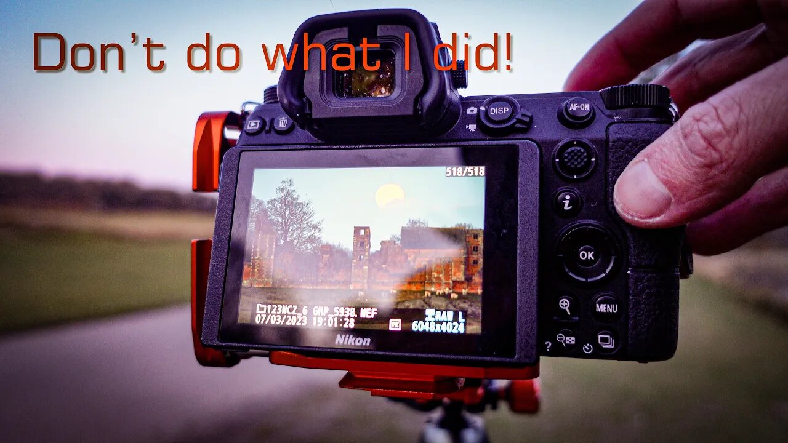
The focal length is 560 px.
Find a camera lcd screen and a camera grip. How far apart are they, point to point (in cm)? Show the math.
Camera lcd screen: pixel (372, 251), depth ~ 15.3 cm
Camera grip: pixel (645, 255), depth ~ 15.0 cm
Difference across the image ~ 7.3 cm
Depth difference = 15.3 - 15.0 = 0.3 cm
Distance = sqrt(difference across the image**2 + depth difference**2) = sqrt(7.3**2 + 0.3**2) = 7.3 cm
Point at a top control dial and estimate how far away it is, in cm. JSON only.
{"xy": [636, 96], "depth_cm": 15.5}
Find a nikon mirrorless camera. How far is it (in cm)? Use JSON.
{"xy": [435, 215], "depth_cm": 15.2}
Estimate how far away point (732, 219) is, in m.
0.219
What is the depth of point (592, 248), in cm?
15.5
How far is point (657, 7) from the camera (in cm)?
21.6
